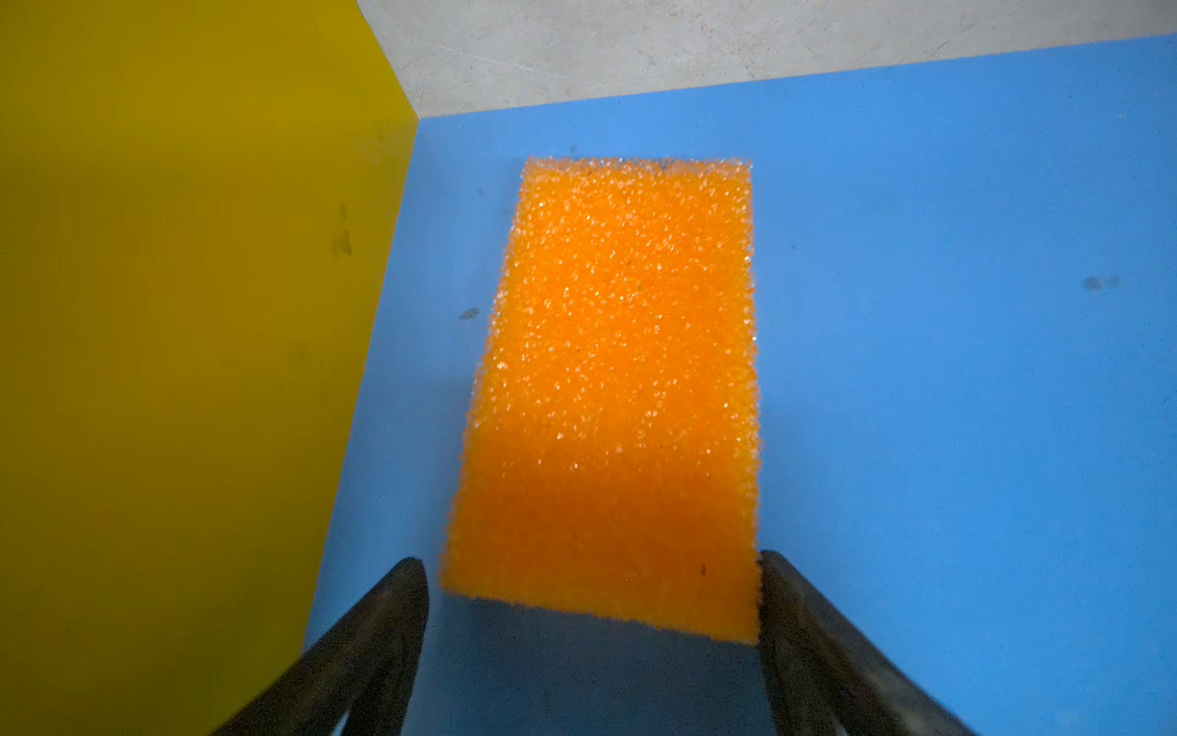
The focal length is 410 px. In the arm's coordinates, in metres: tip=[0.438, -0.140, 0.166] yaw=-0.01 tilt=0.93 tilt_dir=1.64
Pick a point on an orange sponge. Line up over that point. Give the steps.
Orange sponge: pixel (618, 382)
Spot straight below the gripper: (583, 588)
Offset right in the picture ≈ 0.010 m
Offset up in the picture ≈ 0.043 m
Picture right, in the arm's axes = (cos(yaw), sin(yaw)) = (cos(-0.01), sin(-0.01)) = (1.000, -0.010)
Picture up, in the arm's axes = (-sin(yaw), cos(yaw)) = (0.010, 1.000)
Move = offset right × picture right + offset up × picture up = 0.010 × (1.000, -0.010) + 0.043 × (0.010, 1.000) = (0.010, 0.043) m
New position = tip + move = (0.438, -0.140) + (0.010, 0.043) = (0.448, -0.097) m
Length of the move = √(0.010² + 0.043²) = 0.044 m
Lined up before moving (within 0.02 m)? 0.044 ≥ 0.02, so no
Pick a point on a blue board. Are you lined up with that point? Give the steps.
Blue board: pixel (955, 319)
Spot straight below the gripper: (583, 588)
Offset right in the picture ≈ 0.105 m
Offset up in the picture ≈ 0.062 m
Picture right, in the arm's axes = (cos(yaw), sin(yaw)) = (cos(-0.01), sin(-0.01)) = (1.000, -0.010)
Picture up, in the arm's axes = (-sin(yaw), cos(yaw)) = (0.010, 1.000)
Move = offset right × picture right + offset up × picture up = 0.105 × (1.000, -0.010) + 0.062 × (0.010, 1.000) = (0.106, 0.061) m
New position = tip + move = (0.438, -0.140) + (0.106, 0.061) = (0.544, -0.079) m
Length of the move = √(0.106² + 0.061²) = 0.122 m
Lined up (within 0.02 m)? 0.122 ≥ 0.02, so no
